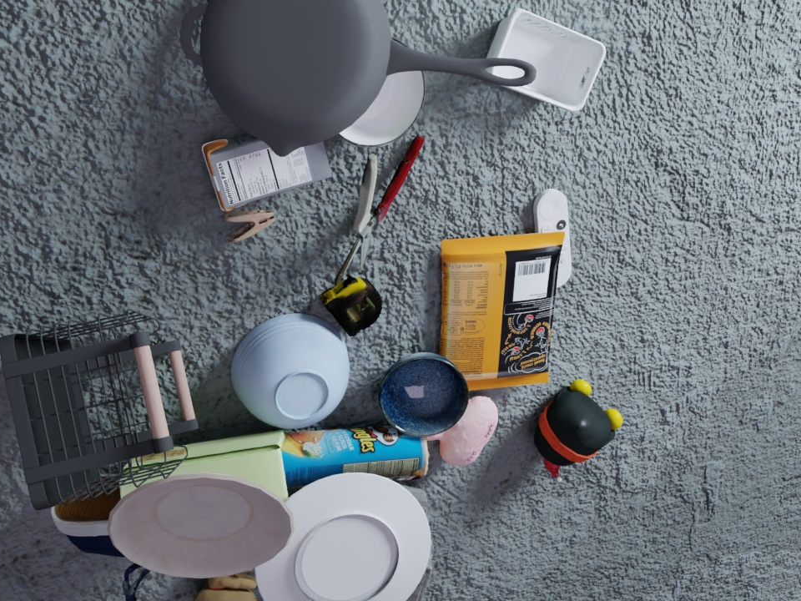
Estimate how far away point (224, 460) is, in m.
0.854
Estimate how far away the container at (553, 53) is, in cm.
86.8
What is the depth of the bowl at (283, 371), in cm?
93.4
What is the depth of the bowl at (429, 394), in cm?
99.3
